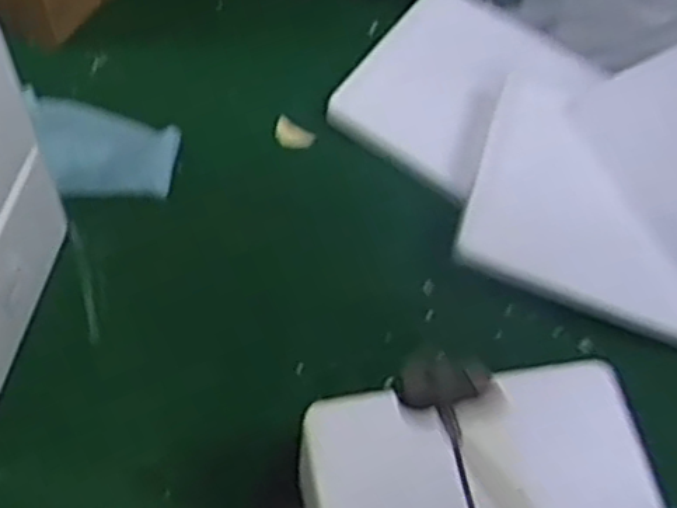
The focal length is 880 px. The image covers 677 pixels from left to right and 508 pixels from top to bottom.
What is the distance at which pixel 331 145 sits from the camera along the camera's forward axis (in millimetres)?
1126

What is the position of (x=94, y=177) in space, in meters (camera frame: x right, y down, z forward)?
(-0.303, -0.095, 1.063)

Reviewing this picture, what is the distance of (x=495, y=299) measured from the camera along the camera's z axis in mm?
1035

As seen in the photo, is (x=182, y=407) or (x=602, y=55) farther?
(x=602, y=55)

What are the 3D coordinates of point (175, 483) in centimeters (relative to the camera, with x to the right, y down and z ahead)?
(-16.8, 23.5, 90.1)

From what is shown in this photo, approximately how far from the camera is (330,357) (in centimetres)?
104.3

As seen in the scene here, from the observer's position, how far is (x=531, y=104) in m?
1.102

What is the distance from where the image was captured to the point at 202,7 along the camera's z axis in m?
1.213

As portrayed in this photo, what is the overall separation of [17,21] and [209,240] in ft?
1.297

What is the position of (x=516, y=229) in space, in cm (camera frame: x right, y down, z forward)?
(22.7, -3.3, 116.9)

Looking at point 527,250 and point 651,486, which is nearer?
point 651,486

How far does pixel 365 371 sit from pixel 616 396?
35.6 cm

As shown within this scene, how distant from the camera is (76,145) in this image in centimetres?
108.3

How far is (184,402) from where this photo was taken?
94.5 centimetres

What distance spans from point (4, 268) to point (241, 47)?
47.9 centimetres

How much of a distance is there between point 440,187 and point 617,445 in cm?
43.1

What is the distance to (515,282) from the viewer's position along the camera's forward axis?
3.386 ft

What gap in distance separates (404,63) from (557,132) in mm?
234

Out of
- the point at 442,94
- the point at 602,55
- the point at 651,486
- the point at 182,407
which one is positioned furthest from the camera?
the point at 602,55

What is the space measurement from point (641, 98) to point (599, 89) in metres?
0.056

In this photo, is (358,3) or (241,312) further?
(358,3)

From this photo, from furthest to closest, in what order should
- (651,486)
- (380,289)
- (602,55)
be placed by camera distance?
1. (602,55)
2. (380,289)
3. (651,486)

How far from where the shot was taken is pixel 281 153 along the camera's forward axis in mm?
1131
